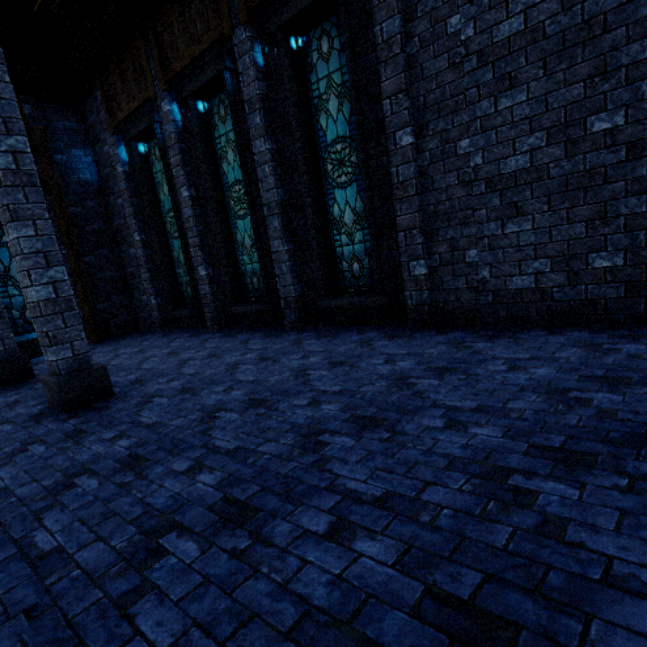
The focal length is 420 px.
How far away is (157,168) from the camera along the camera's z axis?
11816mm

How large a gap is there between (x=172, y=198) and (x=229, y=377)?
716cm

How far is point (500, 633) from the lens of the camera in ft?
5.10

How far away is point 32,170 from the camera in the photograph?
5.29 m

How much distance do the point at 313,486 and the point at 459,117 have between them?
555 centimetres

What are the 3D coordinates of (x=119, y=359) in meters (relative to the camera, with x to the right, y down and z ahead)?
(-4.57, 0.82, 8.99)

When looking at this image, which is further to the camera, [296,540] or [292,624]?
[296,540]

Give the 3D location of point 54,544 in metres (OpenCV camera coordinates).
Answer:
(-1.74, 1.43, 2.46)

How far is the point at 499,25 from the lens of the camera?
18.7 ft

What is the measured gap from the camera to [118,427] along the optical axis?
14.8 feet

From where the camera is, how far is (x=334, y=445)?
130 inches

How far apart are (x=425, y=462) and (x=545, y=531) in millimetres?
884

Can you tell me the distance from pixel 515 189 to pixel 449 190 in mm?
892

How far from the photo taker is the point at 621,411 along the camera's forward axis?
321 cm

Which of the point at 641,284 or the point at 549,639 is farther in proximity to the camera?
the point at 641,284

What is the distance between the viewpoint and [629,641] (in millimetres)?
1479

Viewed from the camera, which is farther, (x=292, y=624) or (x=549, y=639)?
(x=292, y=624)

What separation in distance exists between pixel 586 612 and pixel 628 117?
5.37 meters

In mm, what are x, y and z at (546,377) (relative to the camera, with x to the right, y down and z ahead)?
(2085, 533, 4101)

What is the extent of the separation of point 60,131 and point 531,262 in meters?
13.4

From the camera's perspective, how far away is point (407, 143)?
21.8 ft

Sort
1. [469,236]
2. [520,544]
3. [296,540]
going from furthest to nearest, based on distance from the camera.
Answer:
1. [469,236]
2. [296,540]
3. [520,544]

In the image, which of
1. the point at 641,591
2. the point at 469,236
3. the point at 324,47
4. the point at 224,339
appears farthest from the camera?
the point at 224,339
